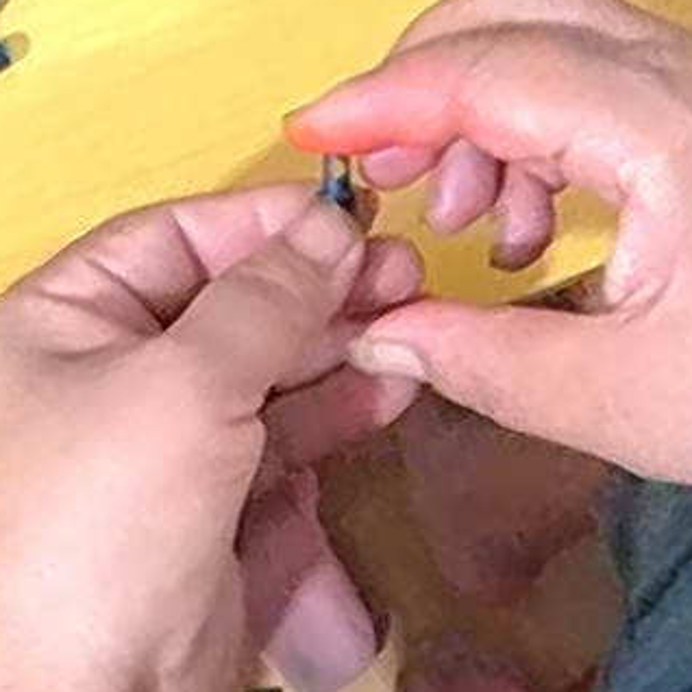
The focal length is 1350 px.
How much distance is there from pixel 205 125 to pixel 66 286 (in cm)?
10.6

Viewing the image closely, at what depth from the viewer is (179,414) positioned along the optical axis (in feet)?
0.748

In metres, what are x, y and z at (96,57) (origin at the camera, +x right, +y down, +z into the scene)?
(-0.066, -0.076, 0.349)

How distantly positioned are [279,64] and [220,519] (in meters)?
0.161

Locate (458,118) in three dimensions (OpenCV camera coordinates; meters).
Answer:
(0.020, -0.041, 0.248)

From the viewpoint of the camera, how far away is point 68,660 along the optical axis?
8.63 inches

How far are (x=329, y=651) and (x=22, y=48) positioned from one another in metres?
0.512

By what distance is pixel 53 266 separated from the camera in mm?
260

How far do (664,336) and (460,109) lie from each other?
0.054m

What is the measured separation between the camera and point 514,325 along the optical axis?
0.820 feet

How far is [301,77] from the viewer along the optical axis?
14.01 inches

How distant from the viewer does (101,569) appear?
220 mm

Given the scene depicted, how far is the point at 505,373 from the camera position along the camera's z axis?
0.815ft

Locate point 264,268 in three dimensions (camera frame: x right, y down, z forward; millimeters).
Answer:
(-16, -15, 256)

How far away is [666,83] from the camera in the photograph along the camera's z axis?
23.3cm

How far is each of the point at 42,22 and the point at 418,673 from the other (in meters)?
0.529

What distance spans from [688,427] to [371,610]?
0.573 m

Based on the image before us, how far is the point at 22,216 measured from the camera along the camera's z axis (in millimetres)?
339
